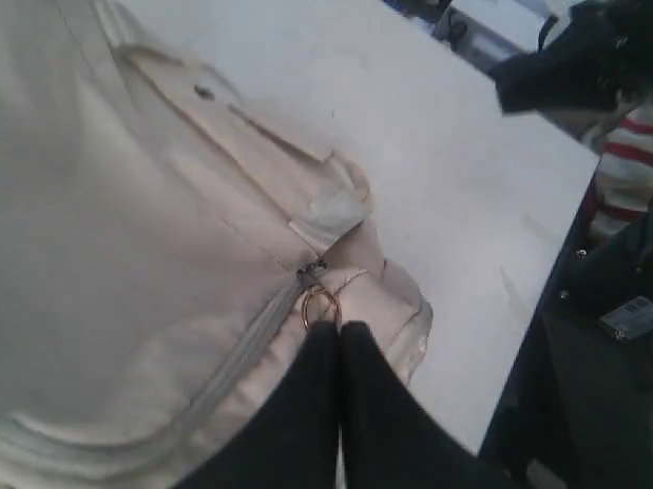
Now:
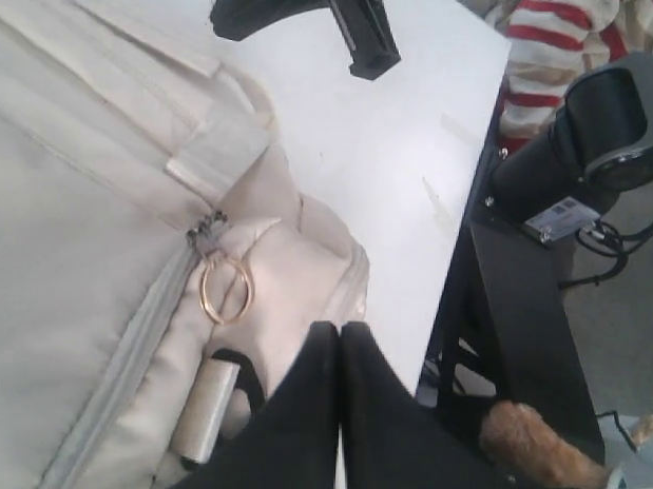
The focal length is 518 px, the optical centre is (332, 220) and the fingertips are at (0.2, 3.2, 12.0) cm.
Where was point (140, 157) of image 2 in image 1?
[270, 217]
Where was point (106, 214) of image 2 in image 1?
[242, 254]
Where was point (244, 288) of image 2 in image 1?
[334, 315]
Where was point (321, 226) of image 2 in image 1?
[398, 282]
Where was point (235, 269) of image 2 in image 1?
[329, 300]
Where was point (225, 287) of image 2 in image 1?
[320, 312]
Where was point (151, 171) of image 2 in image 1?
[277, 227]
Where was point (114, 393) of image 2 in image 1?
[238, 365]
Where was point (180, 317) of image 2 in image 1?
[287, 326]
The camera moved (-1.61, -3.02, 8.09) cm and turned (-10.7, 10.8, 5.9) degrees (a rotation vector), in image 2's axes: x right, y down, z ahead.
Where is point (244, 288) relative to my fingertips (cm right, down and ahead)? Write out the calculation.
Match in image 1: (334, 315)
Lens distortion: small
With the camera's turn undone = (334, 315) rotated by (10.7, -10.8, -5.9) degrees = (241, 222)
Disparity in y = 222 − 288 = -66 px
Pixels from centre = 222 − 220 = 2 px
Depth = (focal length × move down − pixels from centre × move ahead) ÷ disparity = (518 × (-3.02) − 2 × 8.09) ÷ (-66) = (-1564.36 − 16.18) ÷ (-66) = -1580.54 ÷ (-66) = 23.9 cm
Right of the camera = (x − centre x) × depth ÷ focal length = (244 − 332) × 23.9 ÷ 518 = -4.1 cm
Down from the camera = (y − centre y) × depth ÷ focal length = (288 − 220) × 23.9 ÷ 518 = 3.1 cm
From the fingertips = (right, down, depth) − fingertips = (-4.1, 3.1, 23.9) − (0.2, 3.2, 12.0) = (-4.3, -0.1, 11.9) cm
Would closing now pinch that exact spot? no
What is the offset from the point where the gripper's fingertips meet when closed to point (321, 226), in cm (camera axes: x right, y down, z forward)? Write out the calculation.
Match in image 1: (398, 282)
Lens distortion: small
With the camera's turn undone = (398, 282) rotated by (10.7, -10.8, -5.9) degrees = (301, 183)
Disparity in y = 183 − 226 = -43 px
Pixels from centre = 183 − 220 = -37 px
Depth = (focal length × move down − pixels from centre × move ahead) ÷ disparity = (518 × (-3.02) − (-37) × 8.09) ÷ (-43) = (-1564.36 − (-299.33)) ÷ (-43) = -1265.03 ÷ (-43) = 29.4 cm
Right of the camera = (x − centre x) × depth ÷ focal length = (321 − 332) × 29.4 ÷ 518 = -0.6 cm
Down from the camera = (y − centre y) × depth ÷ focal length = (226 − 220) × 29.4 ÷ 518 = 0.3 cm
From the fingertips = (right, down, depth) − fingertips = (-0.6, 0.3, 29.4) − (0.2, 3.2, 12.0) = (-0.8, -2.9, 17.4) cm
Would closing now pinch that exact spot? no
